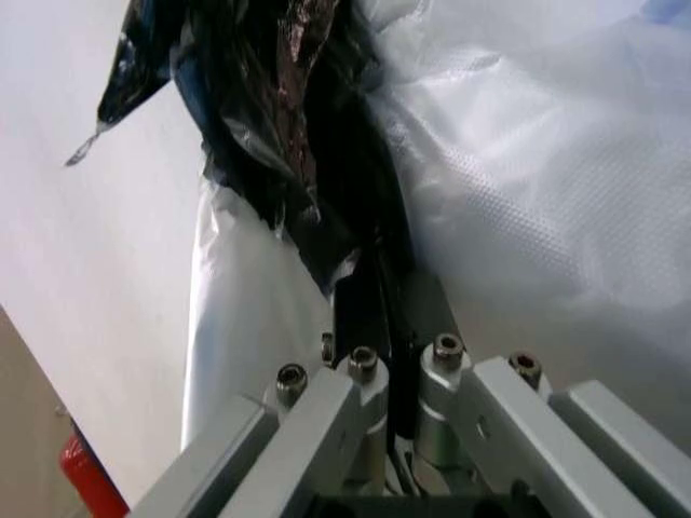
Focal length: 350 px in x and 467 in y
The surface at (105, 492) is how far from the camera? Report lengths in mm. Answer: Its depth is about 714mm.
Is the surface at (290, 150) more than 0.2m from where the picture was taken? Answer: No.
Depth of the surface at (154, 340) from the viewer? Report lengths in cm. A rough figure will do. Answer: Depth: 32cm.
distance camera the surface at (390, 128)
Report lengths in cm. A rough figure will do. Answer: Estimated at 13cm.
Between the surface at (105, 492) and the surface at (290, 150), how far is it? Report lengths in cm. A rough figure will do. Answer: Around 85cm, point to point.
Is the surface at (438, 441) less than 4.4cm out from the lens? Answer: No.
